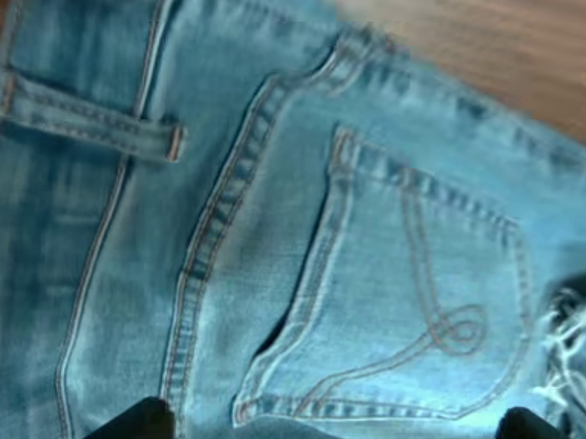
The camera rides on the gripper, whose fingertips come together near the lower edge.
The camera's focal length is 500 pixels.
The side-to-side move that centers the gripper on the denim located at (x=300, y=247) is 16 millimeters left.
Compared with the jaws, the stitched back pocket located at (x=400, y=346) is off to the right.
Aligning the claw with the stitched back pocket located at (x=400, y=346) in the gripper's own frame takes 34 millimeters right and 93 millimeters down.
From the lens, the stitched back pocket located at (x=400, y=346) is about 268 millimeters away.
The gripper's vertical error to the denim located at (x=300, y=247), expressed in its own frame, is 27 millimeters down.
